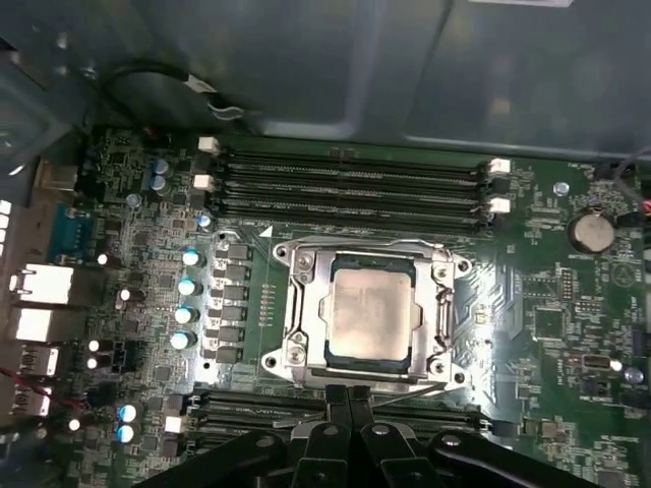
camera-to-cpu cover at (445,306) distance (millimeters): 199
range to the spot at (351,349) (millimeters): 195
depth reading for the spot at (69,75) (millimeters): 163
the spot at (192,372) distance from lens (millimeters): 200
